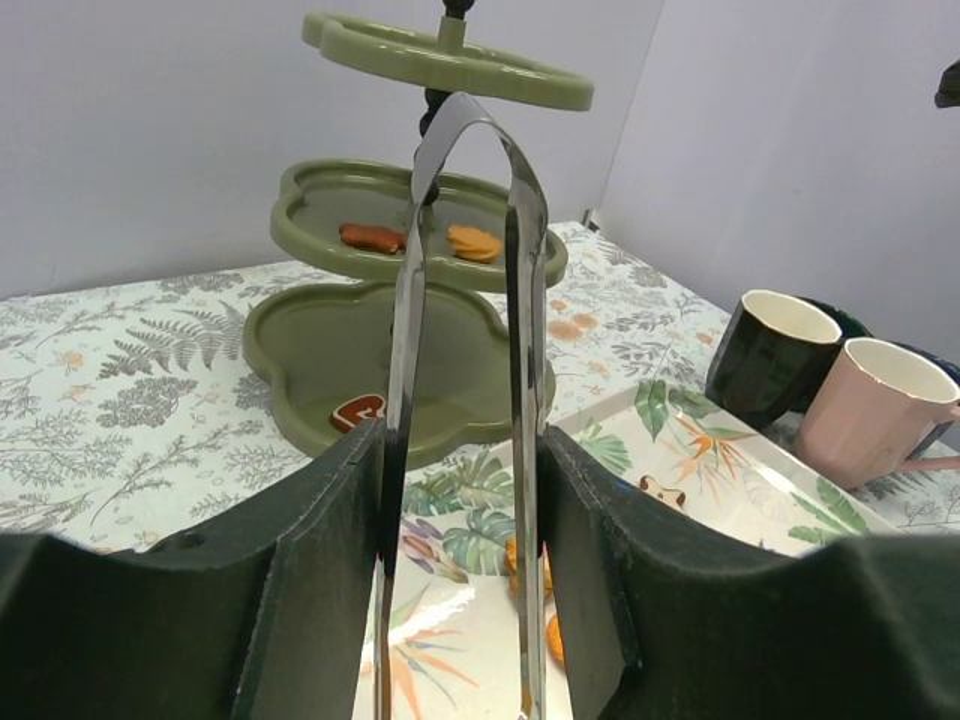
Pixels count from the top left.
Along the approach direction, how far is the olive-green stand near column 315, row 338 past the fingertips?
The fingertips would draw level with the olive-green stand near column 315, row 338 after a forward move of 28.1 cm.

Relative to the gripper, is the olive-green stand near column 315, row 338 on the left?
yep

